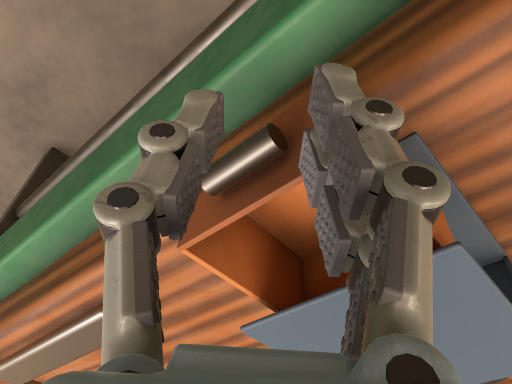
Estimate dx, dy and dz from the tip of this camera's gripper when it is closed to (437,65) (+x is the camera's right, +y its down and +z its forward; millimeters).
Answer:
(96, -46, 74)

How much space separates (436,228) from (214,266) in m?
0.127

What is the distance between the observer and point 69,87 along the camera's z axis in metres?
1.155

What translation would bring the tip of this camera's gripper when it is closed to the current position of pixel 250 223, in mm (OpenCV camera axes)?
(-7, 46, 144)

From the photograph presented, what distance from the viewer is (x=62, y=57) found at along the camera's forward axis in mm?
1091

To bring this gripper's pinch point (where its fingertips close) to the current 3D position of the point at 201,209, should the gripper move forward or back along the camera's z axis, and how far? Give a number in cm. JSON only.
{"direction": "forward", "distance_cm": 8.8}

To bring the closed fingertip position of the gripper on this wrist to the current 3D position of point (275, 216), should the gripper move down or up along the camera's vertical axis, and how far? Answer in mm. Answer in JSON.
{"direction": "down", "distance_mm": 41}

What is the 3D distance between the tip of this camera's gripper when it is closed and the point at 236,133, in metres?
0.188

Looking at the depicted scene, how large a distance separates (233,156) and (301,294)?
0.460 ft

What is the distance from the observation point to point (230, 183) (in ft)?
0.690

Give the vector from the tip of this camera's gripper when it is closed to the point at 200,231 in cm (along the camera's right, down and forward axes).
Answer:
(-3.3, 4.4, 7.3)

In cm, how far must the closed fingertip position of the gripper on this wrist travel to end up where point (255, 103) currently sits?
19.4

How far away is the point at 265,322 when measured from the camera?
241 mm

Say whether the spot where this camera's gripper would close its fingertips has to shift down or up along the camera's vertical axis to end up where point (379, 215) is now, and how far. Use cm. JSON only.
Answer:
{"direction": "down", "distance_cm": 2.9}

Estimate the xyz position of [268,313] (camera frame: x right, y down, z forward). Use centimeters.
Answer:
(1.3, 12.4, 41.0)

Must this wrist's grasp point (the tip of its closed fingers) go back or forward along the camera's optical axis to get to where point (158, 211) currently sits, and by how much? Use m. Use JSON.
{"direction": "back", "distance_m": 0.036}

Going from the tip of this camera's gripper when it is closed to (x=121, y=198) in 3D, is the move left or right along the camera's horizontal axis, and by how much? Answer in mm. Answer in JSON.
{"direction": "left", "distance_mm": 37}

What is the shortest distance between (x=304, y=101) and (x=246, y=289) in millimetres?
119

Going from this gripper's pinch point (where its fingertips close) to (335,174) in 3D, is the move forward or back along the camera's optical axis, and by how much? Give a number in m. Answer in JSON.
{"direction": "back", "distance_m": 0.030}

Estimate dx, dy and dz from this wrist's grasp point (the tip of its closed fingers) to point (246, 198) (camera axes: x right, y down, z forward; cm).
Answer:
(-0.8, 2.6, 5.9)
